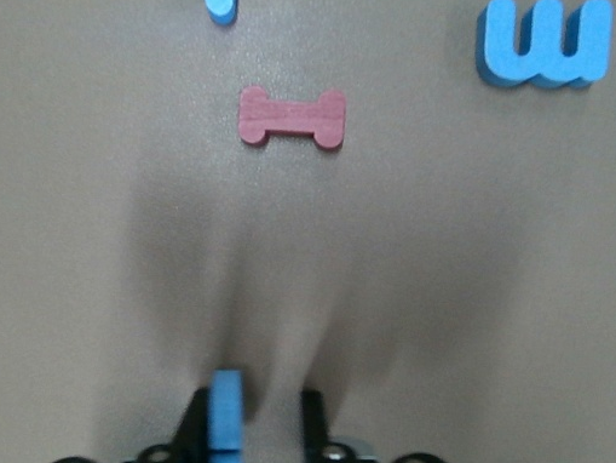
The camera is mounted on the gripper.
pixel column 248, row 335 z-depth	15.1 centimeters
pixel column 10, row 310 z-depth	14.8 centimeters
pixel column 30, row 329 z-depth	14.9 centimeters
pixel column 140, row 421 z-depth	15.2 centimeters
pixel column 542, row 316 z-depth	15.4 centimeters
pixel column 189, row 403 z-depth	15.1 centimeters
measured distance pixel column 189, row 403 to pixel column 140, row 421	1.8 centimeters
